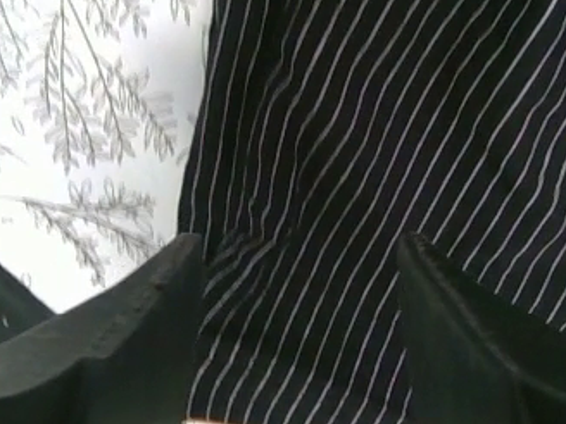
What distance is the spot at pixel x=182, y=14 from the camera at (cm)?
17.2 centimetres
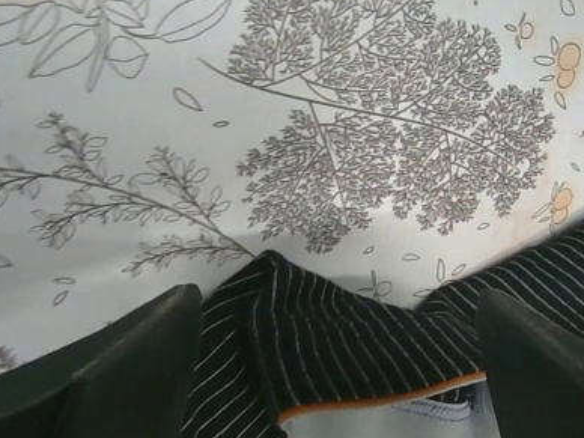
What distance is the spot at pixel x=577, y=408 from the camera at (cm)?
8.3 centimetres
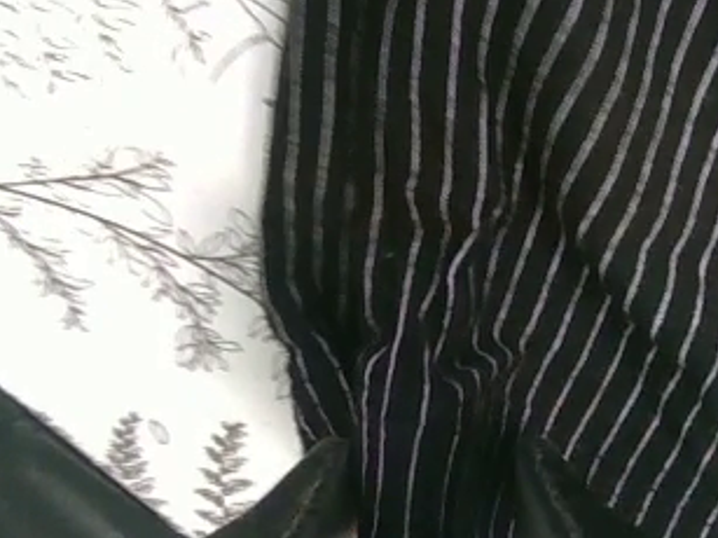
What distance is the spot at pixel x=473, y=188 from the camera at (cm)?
13.9 centimetres
